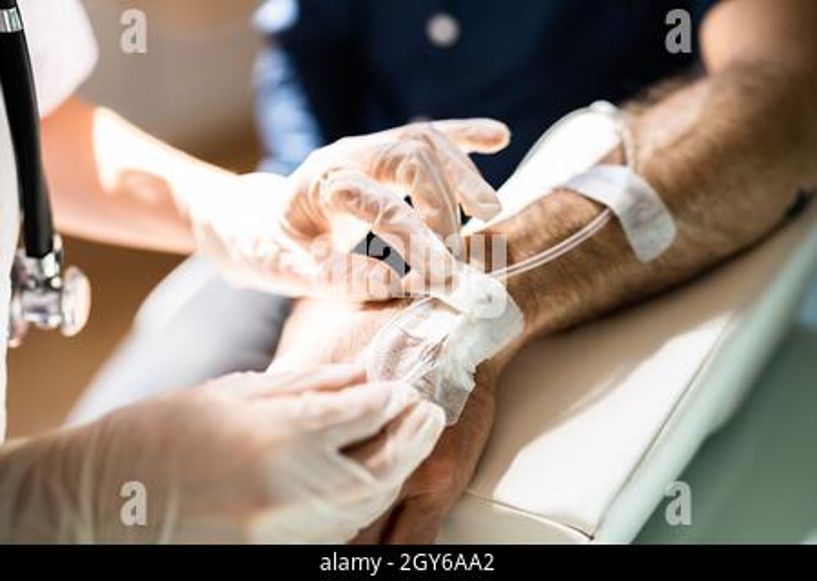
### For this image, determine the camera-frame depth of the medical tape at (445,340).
It's about 80.9 cm away.

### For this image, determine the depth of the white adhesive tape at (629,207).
It's about 93.5 cm away.

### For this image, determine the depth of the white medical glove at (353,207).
It's about 78.1 cm away.

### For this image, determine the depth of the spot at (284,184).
It's about 80.9 cm away.

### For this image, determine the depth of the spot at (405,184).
It's about 79.8 cm away.

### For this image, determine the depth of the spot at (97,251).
It's about 86.2 cm away.

